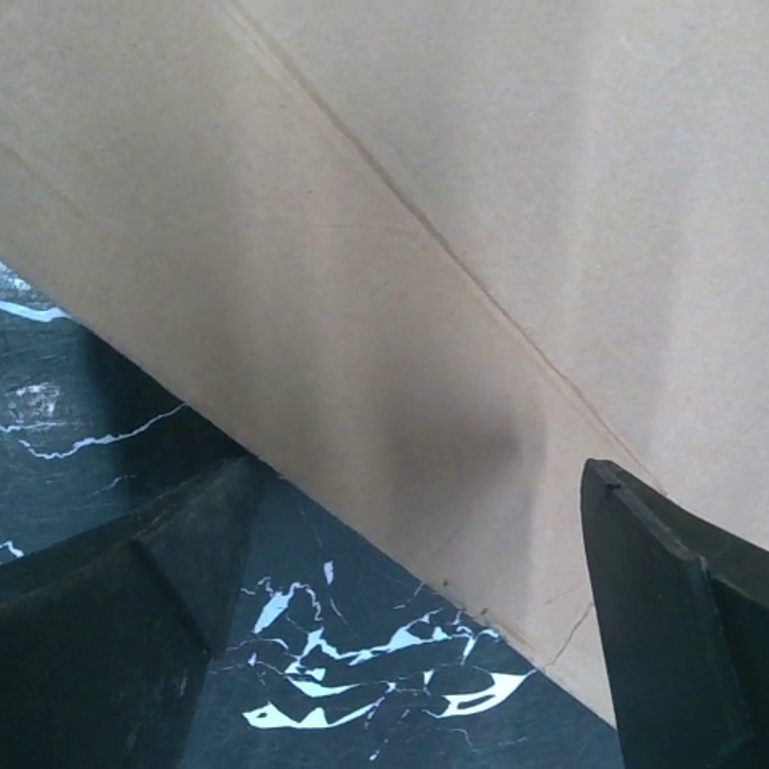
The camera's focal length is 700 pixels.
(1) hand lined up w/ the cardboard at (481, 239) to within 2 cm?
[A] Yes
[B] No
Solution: B
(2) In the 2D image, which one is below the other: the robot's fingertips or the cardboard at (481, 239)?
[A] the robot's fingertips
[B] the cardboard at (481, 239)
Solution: A
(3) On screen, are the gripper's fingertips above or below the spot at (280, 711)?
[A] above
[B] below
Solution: A
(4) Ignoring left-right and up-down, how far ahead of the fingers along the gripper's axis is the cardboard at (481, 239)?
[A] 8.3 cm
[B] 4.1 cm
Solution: B
